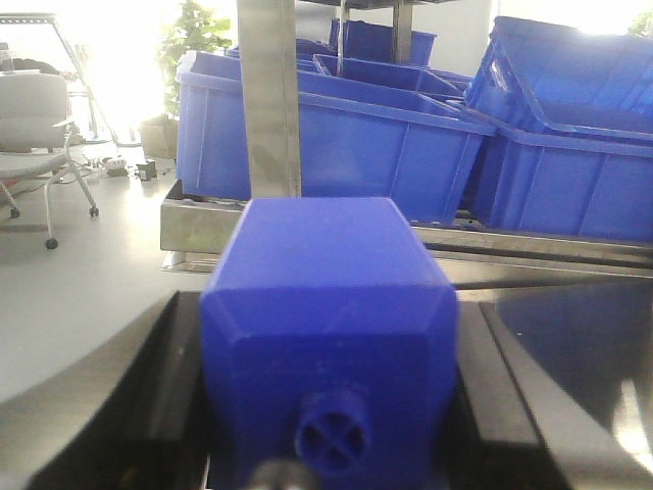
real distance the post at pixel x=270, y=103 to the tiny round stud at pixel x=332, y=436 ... 527 millimeters
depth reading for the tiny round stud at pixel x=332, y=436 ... 79 millimeters
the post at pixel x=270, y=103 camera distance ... 576 millimeters
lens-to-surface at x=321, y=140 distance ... 752 millimeters
